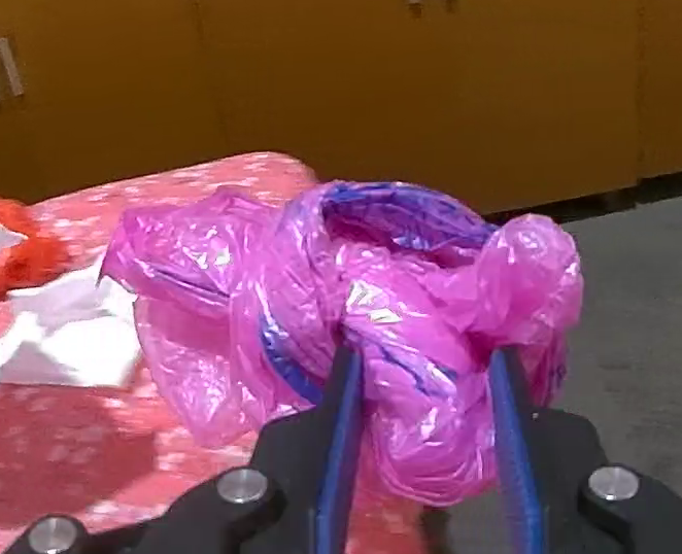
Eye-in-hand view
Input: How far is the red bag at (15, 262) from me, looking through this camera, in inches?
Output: 15.5 inches
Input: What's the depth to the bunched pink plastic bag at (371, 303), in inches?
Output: 4.9 inches
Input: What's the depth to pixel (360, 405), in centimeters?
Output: 11.0 centimeters
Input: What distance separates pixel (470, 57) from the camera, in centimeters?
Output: 99.3 centimeters
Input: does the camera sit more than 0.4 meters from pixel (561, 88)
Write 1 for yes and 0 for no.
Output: 1
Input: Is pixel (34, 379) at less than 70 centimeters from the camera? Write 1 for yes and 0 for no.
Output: 1
